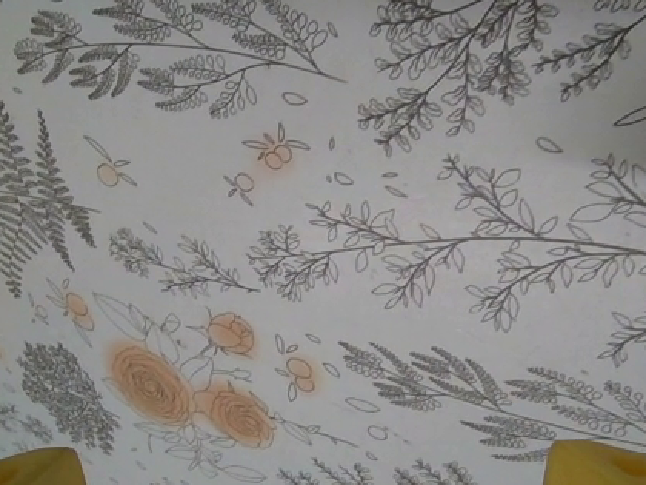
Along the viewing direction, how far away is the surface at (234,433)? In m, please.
0.227 m.
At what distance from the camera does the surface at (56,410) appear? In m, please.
0.279 m.
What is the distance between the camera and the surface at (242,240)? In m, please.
0.180 m.
